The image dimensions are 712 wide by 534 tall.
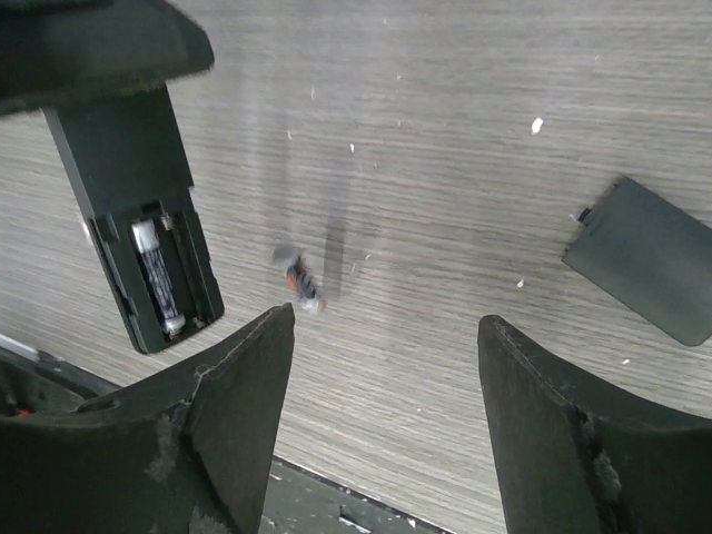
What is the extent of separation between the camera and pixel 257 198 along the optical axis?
0.249 metres

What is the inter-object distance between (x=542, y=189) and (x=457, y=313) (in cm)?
6.3

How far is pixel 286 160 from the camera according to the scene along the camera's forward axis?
0.777ft

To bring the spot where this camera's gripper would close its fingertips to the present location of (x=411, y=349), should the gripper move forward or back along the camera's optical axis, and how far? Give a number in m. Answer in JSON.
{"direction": "forward", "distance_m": 0.072}

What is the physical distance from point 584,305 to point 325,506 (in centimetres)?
17.5

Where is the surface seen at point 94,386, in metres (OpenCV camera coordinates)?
(-0.179, 0.082, 0.342)

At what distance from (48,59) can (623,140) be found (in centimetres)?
18.0

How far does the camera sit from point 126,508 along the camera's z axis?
0.206 ft

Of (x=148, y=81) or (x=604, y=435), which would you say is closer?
(x=604, y=435)

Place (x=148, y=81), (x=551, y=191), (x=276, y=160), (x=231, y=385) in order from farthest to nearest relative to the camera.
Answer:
(x=276, y=160) > (x=551, y=191) > (x=148, y=81) > (x=231, y=385)

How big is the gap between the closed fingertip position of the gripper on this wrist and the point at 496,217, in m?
0.075

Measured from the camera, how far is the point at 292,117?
232 millimetres

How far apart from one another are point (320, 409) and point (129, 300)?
4.63 inches

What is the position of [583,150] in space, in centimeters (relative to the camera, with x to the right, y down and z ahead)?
(8.5, -4.3, 17.3)

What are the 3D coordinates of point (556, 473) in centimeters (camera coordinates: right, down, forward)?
(3.3, 3.4, 7.5)

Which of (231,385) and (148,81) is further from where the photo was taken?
(148,81)

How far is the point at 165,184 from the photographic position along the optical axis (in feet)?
0.572

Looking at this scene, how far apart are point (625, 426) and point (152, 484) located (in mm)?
61

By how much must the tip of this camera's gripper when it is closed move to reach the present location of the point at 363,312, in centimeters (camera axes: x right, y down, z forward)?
(-0.5, 0.4, 8.1)

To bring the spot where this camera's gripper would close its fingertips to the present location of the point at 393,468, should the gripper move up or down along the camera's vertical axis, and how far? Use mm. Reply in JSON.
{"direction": "down", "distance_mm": 83}

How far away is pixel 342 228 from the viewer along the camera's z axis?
228 millimetres

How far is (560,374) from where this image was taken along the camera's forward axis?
0.299ft

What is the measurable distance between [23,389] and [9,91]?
0.316 metres

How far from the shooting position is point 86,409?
0.075 meters

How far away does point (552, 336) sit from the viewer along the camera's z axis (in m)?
0.189

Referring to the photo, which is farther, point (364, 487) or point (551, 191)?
point (364, 487)

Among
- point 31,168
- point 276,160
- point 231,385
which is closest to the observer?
point 231,385
